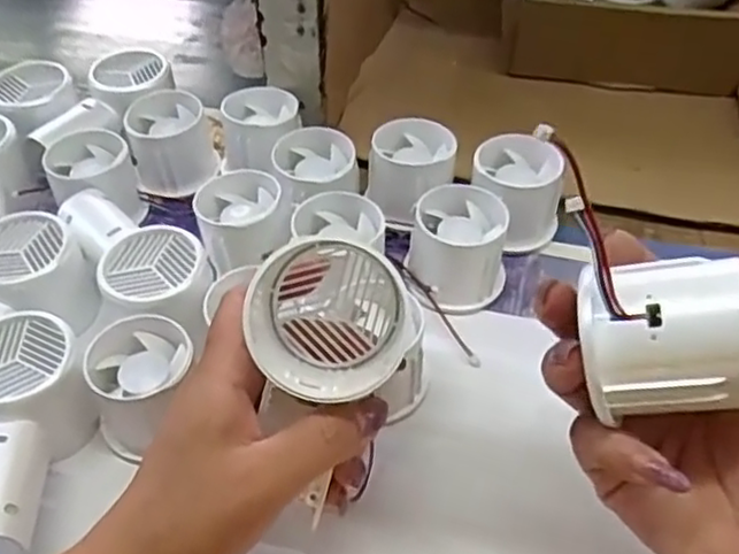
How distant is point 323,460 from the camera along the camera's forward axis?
10.73 inches

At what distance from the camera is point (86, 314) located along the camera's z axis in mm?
418

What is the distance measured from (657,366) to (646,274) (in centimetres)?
3.1

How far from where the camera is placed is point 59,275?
0.408m

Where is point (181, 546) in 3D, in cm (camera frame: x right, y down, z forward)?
(-6.6, 9.4, 26.1)

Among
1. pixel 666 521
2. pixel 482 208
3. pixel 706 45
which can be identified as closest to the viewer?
pixel 666 521

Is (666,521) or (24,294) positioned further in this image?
(24,294)

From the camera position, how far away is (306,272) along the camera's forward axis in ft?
1.064

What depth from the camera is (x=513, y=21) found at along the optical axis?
58.6 centimetres

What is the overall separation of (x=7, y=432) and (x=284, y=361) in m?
0.143

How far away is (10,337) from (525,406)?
10.23 inches

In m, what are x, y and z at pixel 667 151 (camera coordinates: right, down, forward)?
(0.206, -0.087, 0.541)

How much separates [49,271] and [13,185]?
0.108 m

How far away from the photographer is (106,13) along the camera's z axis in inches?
66.31

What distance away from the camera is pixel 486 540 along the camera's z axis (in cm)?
34.9

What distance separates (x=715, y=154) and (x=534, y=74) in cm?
14.8

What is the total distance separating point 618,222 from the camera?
0.490 metres

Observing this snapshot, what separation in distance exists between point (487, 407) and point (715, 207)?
20.8 centimetres

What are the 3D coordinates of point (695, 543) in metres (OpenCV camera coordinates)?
(0.115, 0.094, 0.276)

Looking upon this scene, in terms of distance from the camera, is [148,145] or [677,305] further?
[148,145]

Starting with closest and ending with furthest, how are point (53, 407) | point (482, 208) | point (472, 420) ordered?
point (53, 407) → point (472, 420) → point (482, 208)

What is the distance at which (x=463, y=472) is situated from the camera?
37.0cm

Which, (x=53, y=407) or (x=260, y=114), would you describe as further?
(x=260, y=114)
